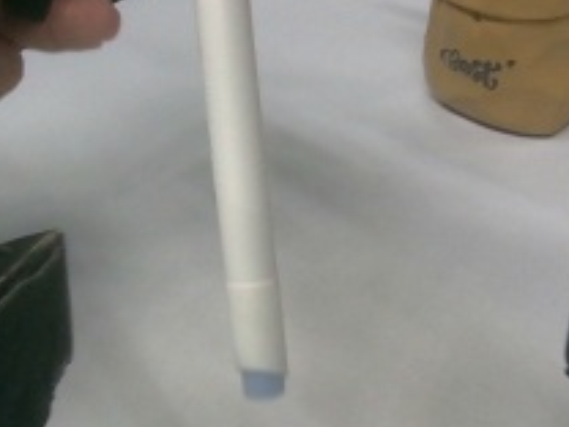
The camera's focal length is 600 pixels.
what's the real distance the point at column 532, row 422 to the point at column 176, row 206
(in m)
0.182
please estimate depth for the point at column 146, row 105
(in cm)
37.2
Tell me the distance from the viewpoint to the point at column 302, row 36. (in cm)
39.2
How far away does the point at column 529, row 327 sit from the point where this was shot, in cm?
20.4
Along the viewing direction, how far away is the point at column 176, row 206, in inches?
11.5
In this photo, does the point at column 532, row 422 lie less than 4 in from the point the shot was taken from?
No
